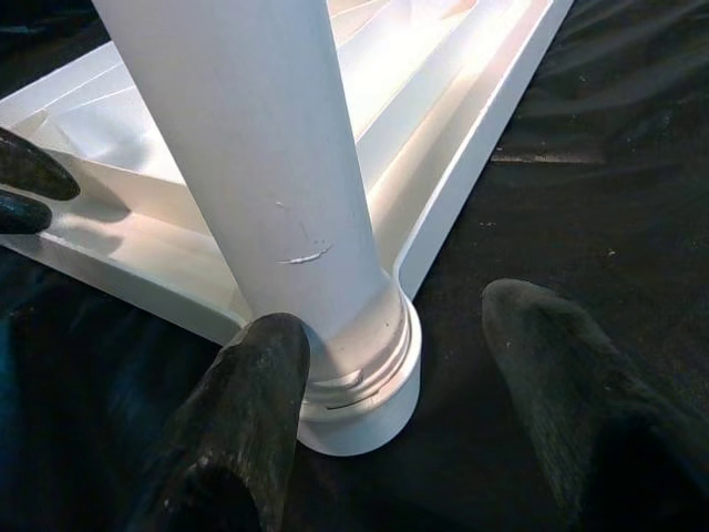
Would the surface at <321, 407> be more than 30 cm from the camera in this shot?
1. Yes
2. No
2. No
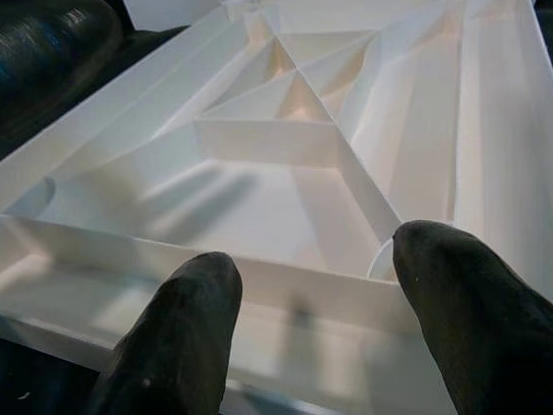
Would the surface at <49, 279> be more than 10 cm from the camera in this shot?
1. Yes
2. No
1. Yes
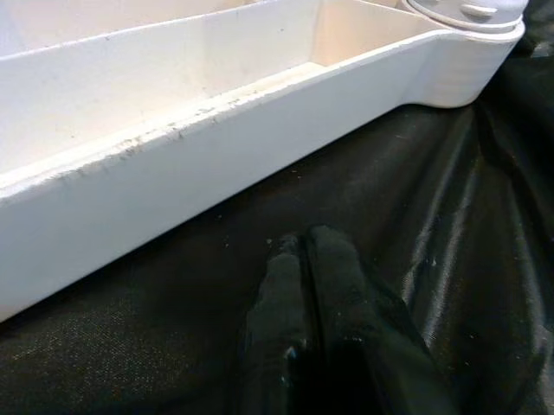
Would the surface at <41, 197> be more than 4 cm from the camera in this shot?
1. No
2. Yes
2. Yes
